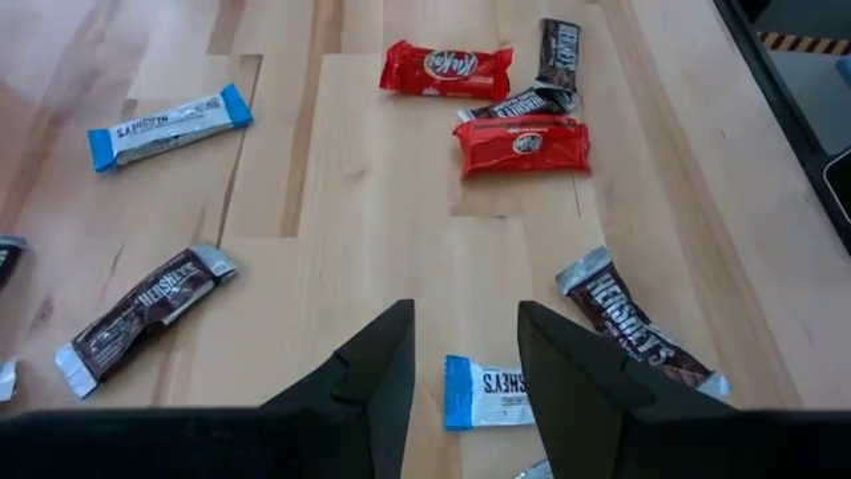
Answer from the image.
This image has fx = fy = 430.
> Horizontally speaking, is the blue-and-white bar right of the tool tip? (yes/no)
Yes
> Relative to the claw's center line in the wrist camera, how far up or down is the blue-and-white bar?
Down by 7.5cm
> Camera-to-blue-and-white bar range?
About 19.4cm
